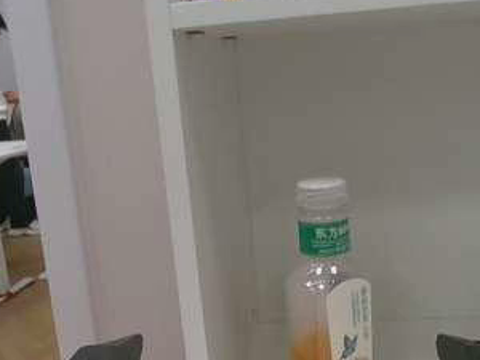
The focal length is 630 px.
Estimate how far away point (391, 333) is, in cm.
68.5
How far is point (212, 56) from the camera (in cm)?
57.1
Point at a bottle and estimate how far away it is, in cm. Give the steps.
Position in the image: (325, 293)
Edges: (287, 290), (368, 287)
Apparent span = √((368 − 287)² + (290 − 287)²) = 81 px
Physical span ≈ 6.5 cm
Distance = focal length × physical span / apparent span = 630 × 6.5 / 81 = 50.6 cm
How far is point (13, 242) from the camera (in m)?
4.21
